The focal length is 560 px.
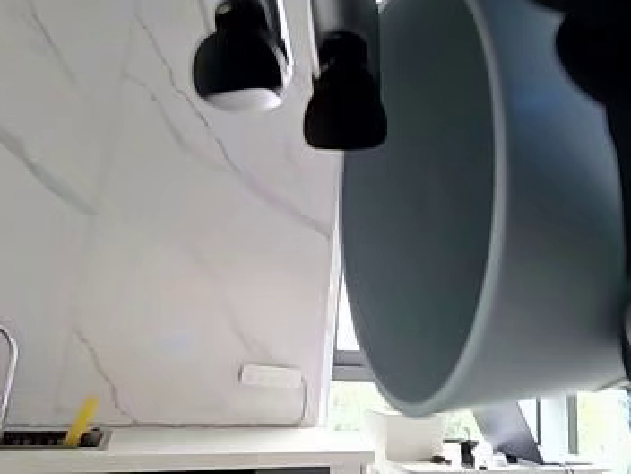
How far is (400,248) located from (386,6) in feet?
0.232

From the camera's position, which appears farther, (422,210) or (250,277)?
(250,277)

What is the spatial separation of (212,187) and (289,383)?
53.8 cm

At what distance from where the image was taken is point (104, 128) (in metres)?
1.470

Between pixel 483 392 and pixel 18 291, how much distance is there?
1423mm

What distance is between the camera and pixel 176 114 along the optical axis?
4.980ft

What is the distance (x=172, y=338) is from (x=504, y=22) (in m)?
1.413

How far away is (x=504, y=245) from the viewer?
8.4cm

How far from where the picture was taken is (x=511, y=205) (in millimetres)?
82

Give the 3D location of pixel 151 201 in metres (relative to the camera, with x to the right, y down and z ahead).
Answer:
(-0.386, -0.087, 1.467)

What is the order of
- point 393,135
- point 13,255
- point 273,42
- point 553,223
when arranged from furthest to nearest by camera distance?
point 13,255 → point 393,135 → point 273,42 → point 553,223

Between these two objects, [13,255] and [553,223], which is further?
[13,255]

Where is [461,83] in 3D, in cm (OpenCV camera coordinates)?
(3.9, -4.1, 14.4)

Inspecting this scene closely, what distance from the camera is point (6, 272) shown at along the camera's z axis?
4.486 feet

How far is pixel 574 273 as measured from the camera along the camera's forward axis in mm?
86

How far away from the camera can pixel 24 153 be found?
4.656 feet

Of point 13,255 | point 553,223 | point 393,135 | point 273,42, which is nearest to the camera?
point 553,223

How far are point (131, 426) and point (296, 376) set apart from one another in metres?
0.378

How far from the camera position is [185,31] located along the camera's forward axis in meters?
1.555

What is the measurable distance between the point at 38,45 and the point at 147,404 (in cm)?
87.7

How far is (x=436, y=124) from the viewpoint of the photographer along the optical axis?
0.514 ft

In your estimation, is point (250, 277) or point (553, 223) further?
point (250, 277)

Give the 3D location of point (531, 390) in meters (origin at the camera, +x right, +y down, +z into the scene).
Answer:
(0.042, 0.030, 0.104)
